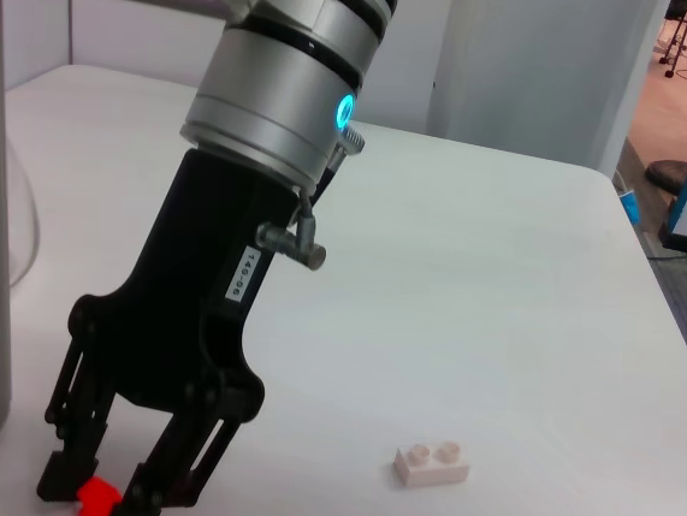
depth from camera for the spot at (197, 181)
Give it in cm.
25.2 centimeters
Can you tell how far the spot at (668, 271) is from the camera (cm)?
219.3 centimeters
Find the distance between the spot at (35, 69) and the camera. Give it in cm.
73.6 centimeters
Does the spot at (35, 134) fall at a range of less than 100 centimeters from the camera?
yes
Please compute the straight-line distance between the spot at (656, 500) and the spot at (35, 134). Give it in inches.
21.1 inches
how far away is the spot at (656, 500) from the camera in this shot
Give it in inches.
14.0 inches
